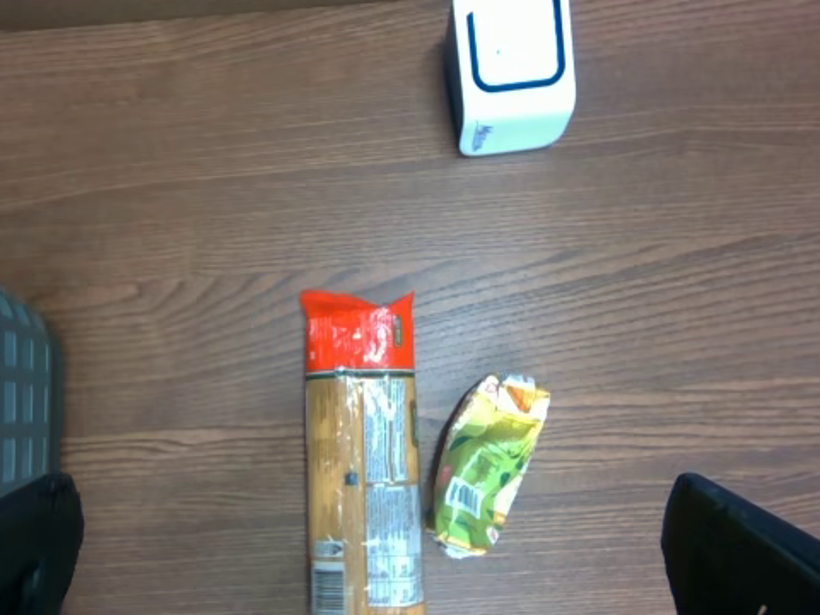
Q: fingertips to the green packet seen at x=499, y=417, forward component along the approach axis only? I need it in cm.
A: ~26.0 cm
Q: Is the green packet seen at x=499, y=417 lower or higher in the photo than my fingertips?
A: Higher
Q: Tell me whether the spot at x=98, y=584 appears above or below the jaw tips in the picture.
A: Below
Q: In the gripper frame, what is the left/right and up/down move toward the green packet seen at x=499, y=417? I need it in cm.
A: 10.0 cm right; 17.8 cm down
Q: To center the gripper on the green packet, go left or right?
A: Right
